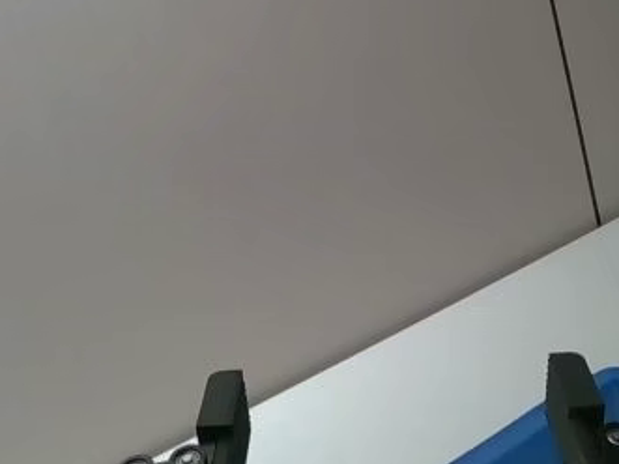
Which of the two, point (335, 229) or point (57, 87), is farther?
point (335, 229)

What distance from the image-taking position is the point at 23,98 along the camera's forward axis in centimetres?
48.7

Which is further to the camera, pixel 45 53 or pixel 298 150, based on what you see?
pixel 298 150

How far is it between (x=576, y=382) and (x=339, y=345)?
451 mm

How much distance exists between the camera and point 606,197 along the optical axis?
67.3 centimetres

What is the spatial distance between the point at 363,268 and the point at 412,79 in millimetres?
158

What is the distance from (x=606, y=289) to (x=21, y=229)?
0.44 m

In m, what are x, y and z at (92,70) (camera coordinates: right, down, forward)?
(-0.146, -0.109, 0.496)

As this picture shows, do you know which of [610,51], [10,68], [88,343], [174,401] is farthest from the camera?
[610,51]

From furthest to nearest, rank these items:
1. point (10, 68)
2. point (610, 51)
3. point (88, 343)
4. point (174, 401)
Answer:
point (610, 51)
point (174, 401)
point (88, 343)
point (10, 68)

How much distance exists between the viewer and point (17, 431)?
551 mm

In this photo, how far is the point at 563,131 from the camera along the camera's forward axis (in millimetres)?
636

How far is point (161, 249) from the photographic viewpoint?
54.9 cm

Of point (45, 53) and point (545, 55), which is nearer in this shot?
point (45, 53)

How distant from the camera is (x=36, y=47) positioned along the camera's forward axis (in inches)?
18.91

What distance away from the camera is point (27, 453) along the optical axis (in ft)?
1.83

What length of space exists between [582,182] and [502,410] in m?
0.25

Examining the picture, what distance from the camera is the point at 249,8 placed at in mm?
517

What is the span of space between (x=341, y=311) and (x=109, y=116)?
0.791 ft

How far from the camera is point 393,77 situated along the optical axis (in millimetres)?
569

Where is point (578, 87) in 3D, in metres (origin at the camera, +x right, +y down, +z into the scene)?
(0.238, -0.127, 0.628)

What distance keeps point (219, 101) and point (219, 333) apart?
7.02 inches

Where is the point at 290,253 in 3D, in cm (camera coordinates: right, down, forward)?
(-1.4, 1.6, 58.3)
